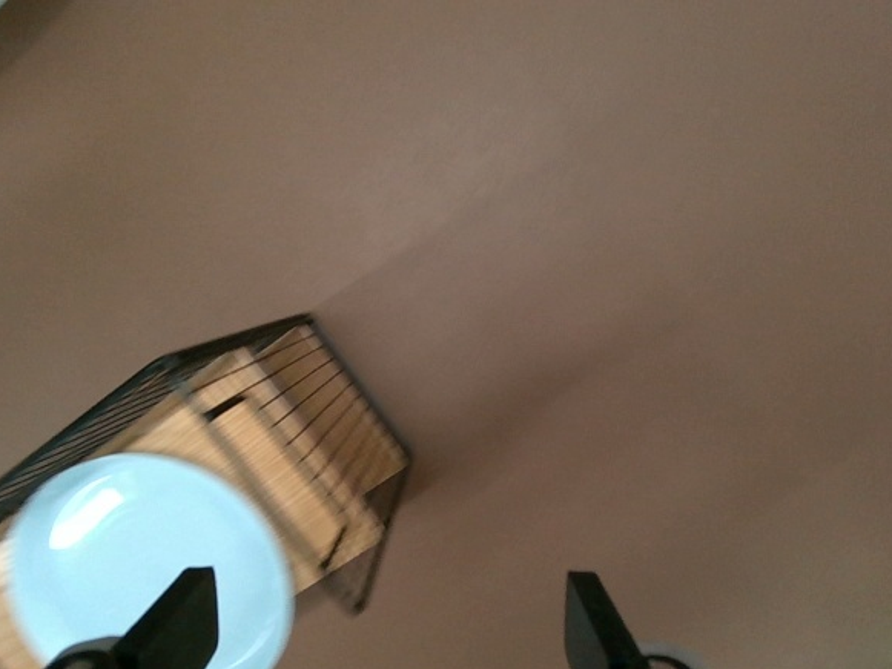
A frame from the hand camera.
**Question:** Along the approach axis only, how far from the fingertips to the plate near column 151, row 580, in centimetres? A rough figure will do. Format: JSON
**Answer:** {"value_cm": 21}

